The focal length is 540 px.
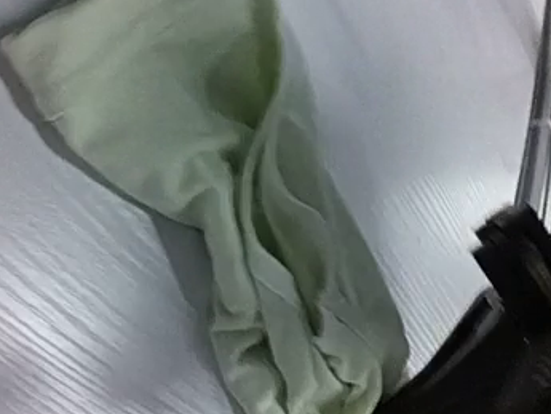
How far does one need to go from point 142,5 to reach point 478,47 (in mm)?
324

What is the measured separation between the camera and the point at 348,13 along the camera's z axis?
0.27m

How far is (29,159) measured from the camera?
143mm

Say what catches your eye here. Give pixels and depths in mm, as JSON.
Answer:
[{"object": "pale cream underwear", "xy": [221, 211], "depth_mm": 165}]

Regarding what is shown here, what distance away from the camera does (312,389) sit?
17.0 cm

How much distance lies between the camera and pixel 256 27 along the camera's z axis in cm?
17.5

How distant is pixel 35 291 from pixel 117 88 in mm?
62

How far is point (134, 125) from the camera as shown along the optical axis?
6.05 inches

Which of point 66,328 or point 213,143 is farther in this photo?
point 213,143

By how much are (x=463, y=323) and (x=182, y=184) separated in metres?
0.12

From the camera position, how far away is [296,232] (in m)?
0.18

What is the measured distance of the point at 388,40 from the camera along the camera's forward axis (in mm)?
293

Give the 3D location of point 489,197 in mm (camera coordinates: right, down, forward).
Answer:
(152, -6, 367)

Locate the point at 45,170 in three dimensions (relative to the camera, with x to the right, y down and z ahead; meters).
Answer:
(-0.066, -0.010, 0.146)

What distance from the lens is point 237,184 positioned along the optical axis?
0.17 meters

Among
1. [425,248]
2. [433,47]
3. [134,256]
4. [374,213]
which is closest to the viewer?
[134,256]

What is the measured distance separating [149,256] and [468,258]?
0.23 meters

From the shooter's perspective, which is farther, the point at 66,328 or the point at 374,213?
the point at 374,213
